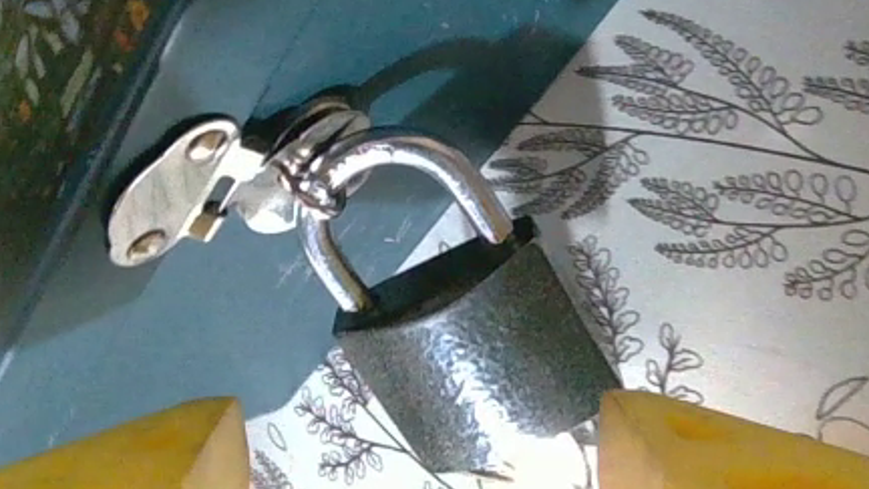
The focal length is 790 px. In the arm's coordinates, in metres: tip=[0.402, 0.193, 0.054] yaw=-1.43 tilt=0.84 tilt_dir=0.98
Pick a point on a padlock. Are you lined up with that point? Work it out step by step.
Padlock: pixel (475, 351)
Going straight down, the gripper lands at: (484, 409)
Gap right in the picture ≈ 0.001 m
Gap up in the picture ≈ 0.008 m
Picture right, in the arm's axes = (cos(yaw), sin(yaw)) = (cos(-1.43), sin(-1.43)) = (0.140, -0.990)
Picture up, in the arm's axes = (-sin(yaw), cos(yaw)) = (0.990, 0.140)
Move = gap right × picture right + gap up × picture up = 0.001 × (0.140, -0.990) + 0.008 × (0.990, 0.140) = (0.008, 0.000) m
New position = tip + move = (0.402, 0.193) + (0.008, 0.000) = (0.410, 0.193) m
Length of the move = √(0.008² + 0.000²) = 0.008 m
Lined up (within 0.02 m)? 0.008 < 0.02, so yes
